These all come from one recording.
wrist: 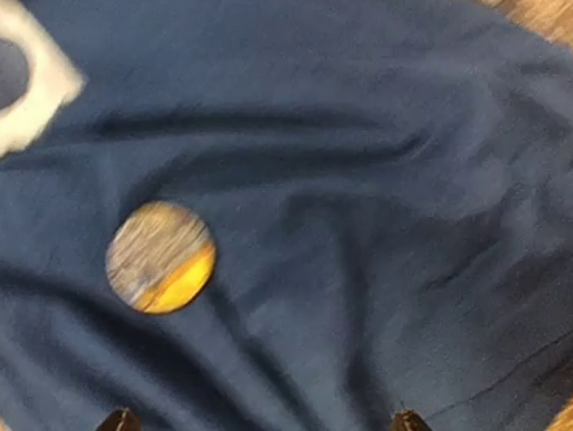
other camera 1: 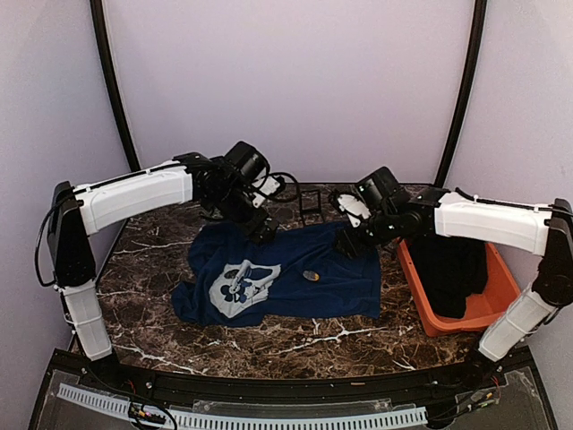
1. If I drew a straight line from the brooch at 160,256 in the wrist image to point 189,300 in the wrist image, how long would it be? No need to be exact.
~0.02 meters
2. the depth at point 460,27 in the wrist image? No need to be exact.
~0.25 meters
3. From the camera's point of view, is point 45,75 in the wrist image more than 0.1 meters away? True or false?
true
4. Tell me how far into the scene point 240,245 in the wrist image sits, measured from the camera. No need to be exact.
~0.23 meters
